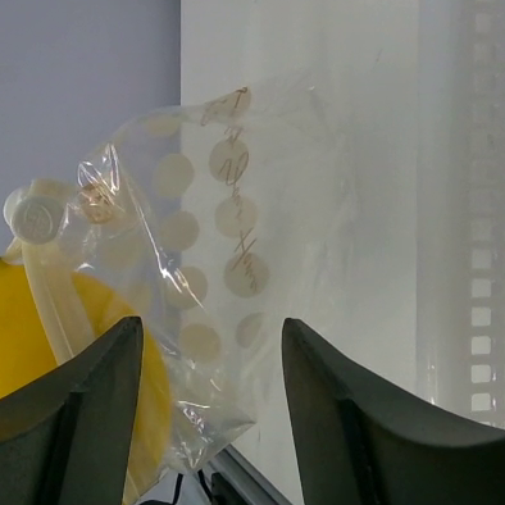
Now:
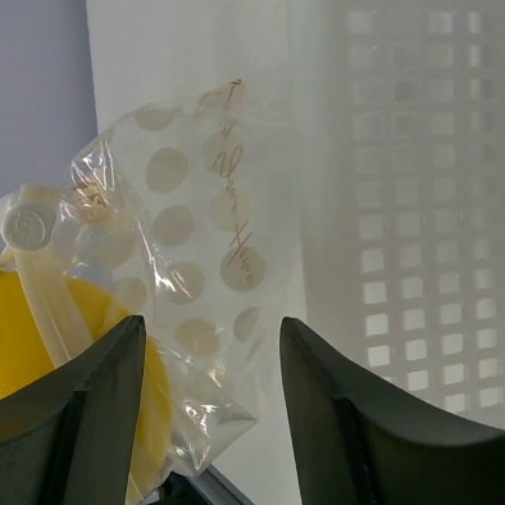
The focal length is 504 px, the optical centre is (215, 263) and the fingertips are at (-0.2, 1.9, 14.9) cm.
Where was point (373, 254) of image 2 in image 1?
[482, 254]
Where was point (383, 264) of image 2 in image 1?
[490, 264]
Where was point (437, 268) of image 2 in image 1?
out of view
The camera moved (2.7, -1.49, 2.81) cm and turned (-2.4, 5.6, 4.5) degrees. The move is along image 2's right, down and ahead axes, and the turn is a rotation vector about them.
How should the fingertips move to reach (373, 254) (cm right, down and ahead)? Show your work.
Match in image 1: (482, 254)
Lens distortion: small
Without the rotation = (482, 254) rotated by (2.4, -5.6, -4.5) degrees = (420, 216)
Disparity in x = 420 - 373 = 47 px
Pixels from centre = 420 - 215 = 205 px
Depth = (focal length * move right - pixels from centre * move ahead) / disparity = (504 * 2.7 - 205 * 2.81) / 47 = (1360.8 - 576.05) / 47 = 784.75 / 47 = 16.7 cm
Right of the camera = (x - centre x) * depth / focal length = (373 - 215) * 16.7 / 504 = 5.2 cm
Down from the camera = (y - centre y) * depth / focal length = (254 - 263) * 16.7 / 504 = -0.3 cm
From the fingertips = (right, down, depth) - fingertips = (5.2, -0.3, 16.7) - (-0.2, 1.9, 14.9) = (5.4, -2.2, 1.8) cm
Would the fingertips close on that exact spot? no
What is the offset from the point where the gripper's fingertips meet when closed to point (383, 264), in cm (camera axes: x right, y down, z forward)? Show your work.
Match in image 1: (490, 264)
Lens distortion: small
Without the rotation = (490, 264) rotated by (2.4, -5.6, -4.5) degrees = (428, 225)
Disparity in x = 428 - 383 = 45 px
Pixels from centre = 428 - 215 = 213 px
Depth = (focal length * move right - pixels from centre * move ahead) / disparity = (504 * 2.7 - 213 * 2.81) / 45 = (1360.8 - 598.53) / 45 = 762.27 / 45 = 16.9 cm
Right of the camera = (x - centre x) * depth / focal length = (383 - 215) * 16.9 / 504 = 5.6 cm
Down from the camera = (y - centre y) * depth / focal length = (264 - 263) * 16.9 / 504 = 0.0 cm
From the fingertips = (right, down, depth) - fingertips = (5.6, 0.0, 16.9) - (-0.2, 1.9, 14.9) = (5.8, -1.9, 2.0) cm
Would the fingertips close on that exact spot? no
